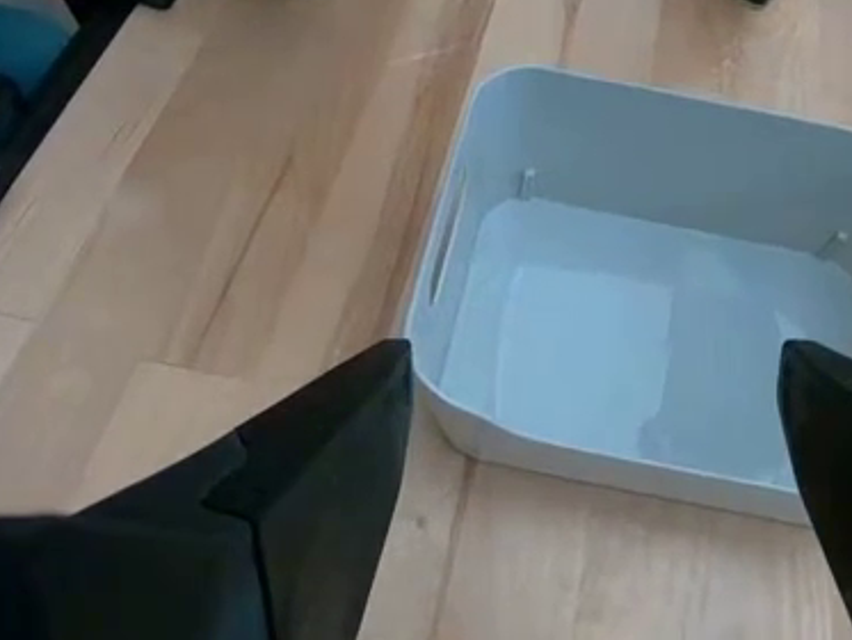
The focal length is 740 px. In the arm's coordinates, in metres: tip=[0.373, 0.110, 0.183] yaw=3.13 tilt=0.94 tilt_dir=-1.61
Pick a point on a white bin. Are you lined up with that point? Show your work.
White bin: pixel (672, 229)
Going straight down, the gripper lands at: (538, 579)
Offset right in the picture ≈ 0.063 m
Offset up in the picture ≈ 0.151 m
Picture right, in the arm's axes = (cos(yaw), sin(yaw)) = (cos(3.13), sin(3.13)) = (-1.000, 0.012)
Picture up, in the arm's axes = (-sin(yaw), cos(yaw)) = (-0.012, -1.000)
Move = offset right * picture right + offset up * picture up = 0.063 * (-1.000, 0.012) + 0.151 * (-0.012, -1.000) = (-0.065, -0.150) m
New position = tip + move = (0.373, 0.110) + (-0.065, -0.150) = (0.308, -0.040) m
Length of the move = sqrt((-0.065)^2 + (-0.150)^2) = 0.163 m
Lined up (within 0.02 m)? 0.163 >= 0.02, so no
